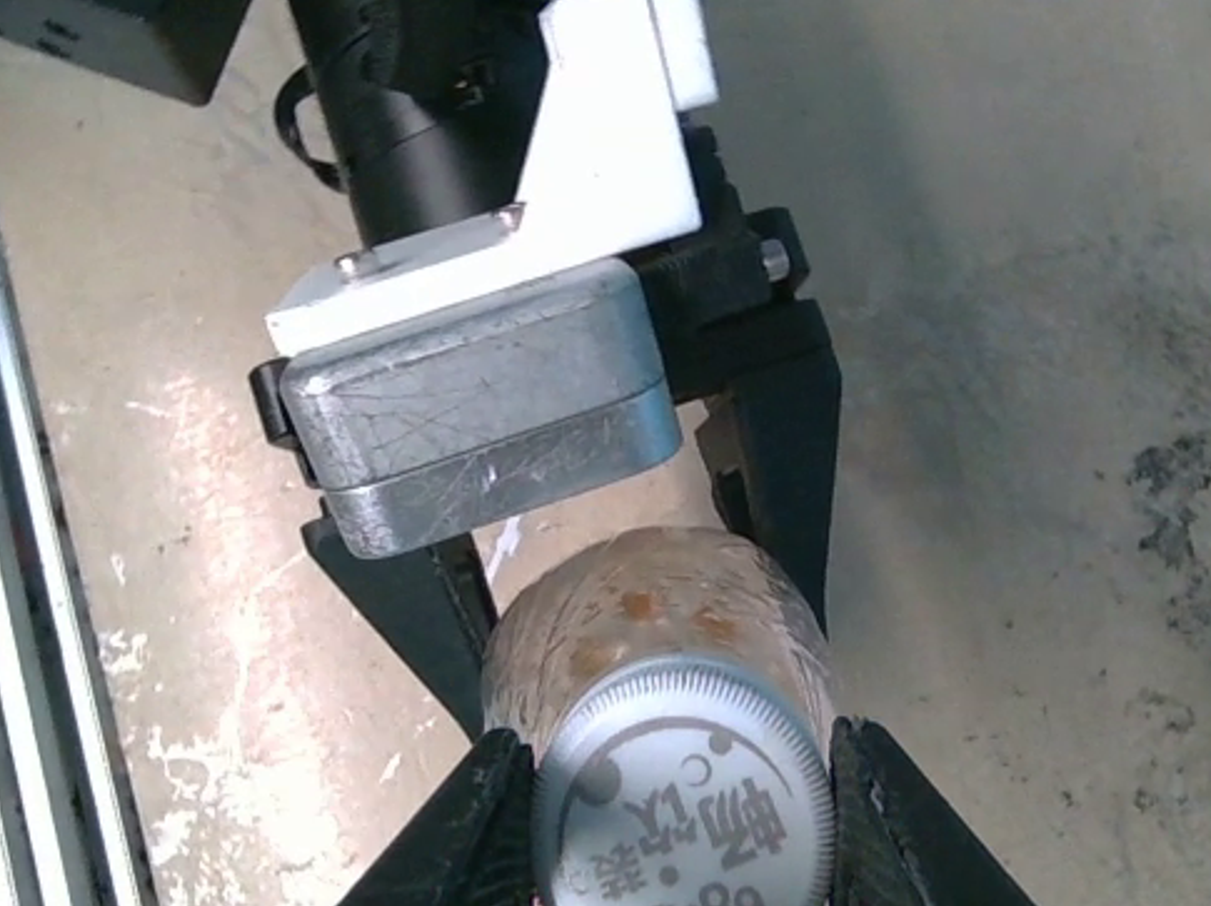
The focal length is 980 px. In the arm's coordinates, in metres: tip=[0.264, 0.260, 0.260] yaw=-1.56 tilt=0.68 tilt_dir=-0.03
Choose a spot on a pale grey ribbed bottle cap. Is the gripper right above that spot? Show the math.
Pale grey ribbed bottle cap: at (682, 847)
Where the gripper would land: (684, 774)
Gap right in the picture ≈ -0.001 m
Gap up in the picture ≈ -0.006 m
Picture right, in the arm's axes = (cos(yaw), sin(yaw)) = (cos(-1.56), sin(-1.56)) = (0.011, -1.000)
Picture up, in the arm's axes = (-sin(yaw), cos(yaw)) = (1.000, 0.011)
Move = gap right × picture right + gap up × picture up = -0.001 × (0.011, -1.000) + (-0.006) × (1.000, 0.011) = (-0.006, 0.001) m
Goal = tip + move = (0.264, 0.260) + (-0.006, 0.001) = (0.258, 0.261) m
Distance to move = √((-0.006)² + 0.001²) = 0.006 m
Lined up (within 0.02 m)? 0.006 < 0.02, so yes
